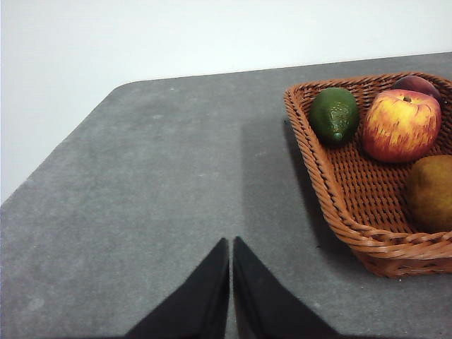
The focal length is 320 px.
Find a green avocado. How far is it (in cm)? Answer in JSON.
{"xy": [334, 114], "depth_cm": 35.0}
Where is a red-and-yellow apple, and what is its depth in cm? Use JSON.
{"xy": [400, 124], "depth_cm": 29.9}
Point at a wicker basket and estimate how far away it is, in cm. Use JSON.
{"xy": [332, 180], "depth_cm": 25.0}
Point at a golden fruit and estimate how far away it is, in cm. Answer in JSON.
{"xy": [430, 192], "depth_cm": 23.7}
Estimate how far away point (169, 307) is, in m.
0.077
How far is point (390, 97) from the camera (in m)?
0.312
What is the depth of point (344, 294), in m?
0.228
